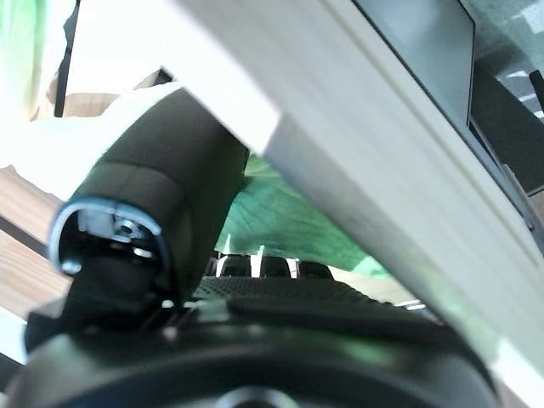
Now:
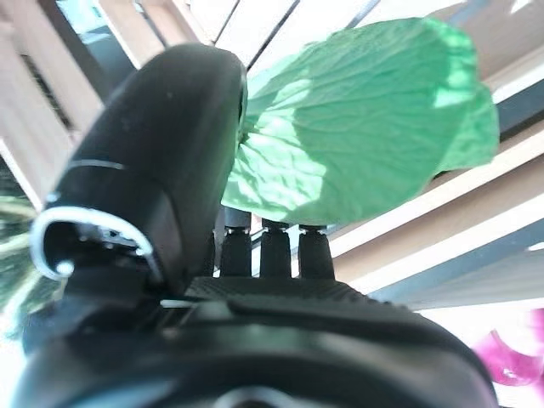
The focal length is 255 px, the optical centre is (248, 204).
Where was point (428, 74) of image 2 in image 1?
out of view
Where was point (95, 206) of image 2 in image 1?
moved
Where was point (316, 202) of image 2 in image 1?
out of view
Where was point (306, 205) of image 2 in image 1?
out of view
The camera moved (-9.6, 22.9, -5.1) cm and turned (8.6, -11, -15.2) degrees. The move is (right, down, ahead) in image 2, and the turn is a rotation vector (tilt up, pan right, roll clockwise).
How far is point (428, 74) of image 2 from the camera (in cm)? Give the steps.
Same point in image 1: out of view, so can't triangulate
Depth by eye: about 11.4 cm
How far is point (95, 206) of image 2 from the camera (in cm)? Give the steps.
Same point in image 1: it moved, so can't triangulate
Depth by eye: about 4.6 cm
